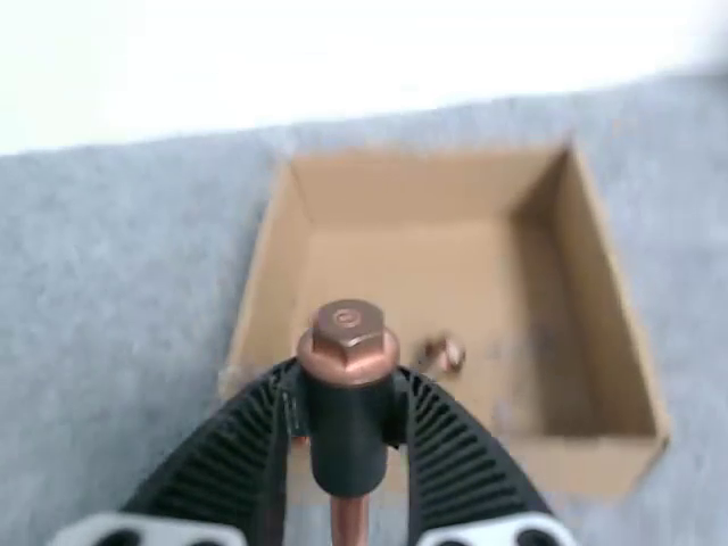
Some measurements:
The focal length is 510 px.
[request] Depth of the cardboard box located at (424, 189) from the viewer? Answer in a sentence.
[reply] Measured from the camera, the cardboard box located at (424, 189) is 0.285 m away.
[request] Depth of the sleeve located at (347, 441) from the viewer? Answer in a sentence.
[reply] Measured from the camera, the sleeve located at (347, 441) is 0.108 m away.
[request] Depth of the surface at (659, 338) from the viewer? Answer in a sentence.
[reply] Measured from the camera, the surface at (659, 338) is 0.244 m away.
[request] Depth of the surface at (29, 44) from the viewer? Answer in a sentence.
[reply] Measured from the camera, the surface at (29, 44) is 0.343 m away.
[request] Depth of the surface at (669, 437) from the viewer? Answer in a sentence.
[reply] Measured from the camera, the surface at (669, 437) is 0.162 m away.
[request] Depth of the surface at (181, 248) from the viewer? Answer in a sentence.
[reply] Measured from the camera, the surface at (181, 248) is 0.316 m away.
